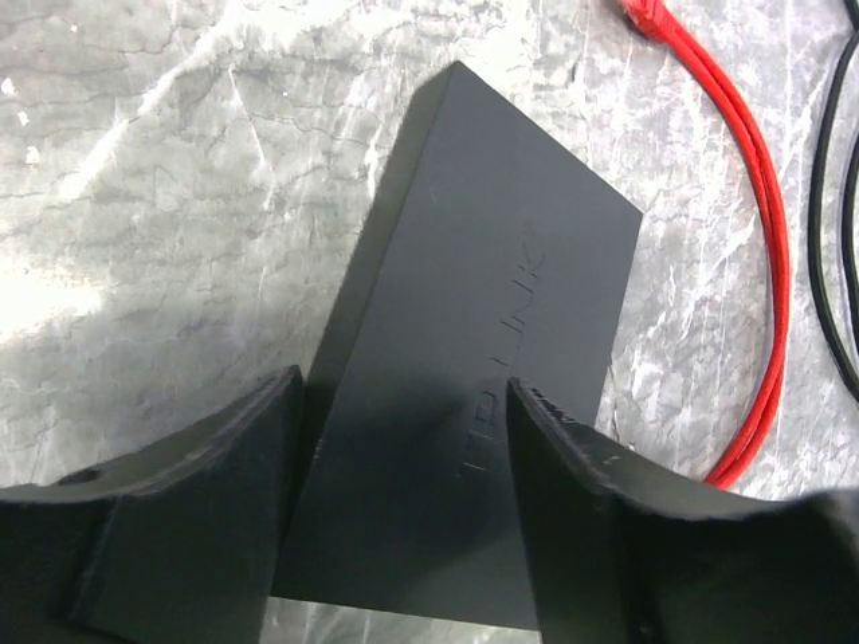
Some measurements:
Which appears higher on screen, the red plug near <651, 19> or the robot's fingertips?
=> The red plug near <651, 19>.
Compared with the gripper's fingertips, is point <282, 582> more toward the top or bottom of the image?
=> Bottom.
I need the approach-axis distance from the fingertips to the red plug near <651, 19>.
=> 7.4 inches.
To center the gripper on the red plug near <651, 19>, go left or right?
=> Right.
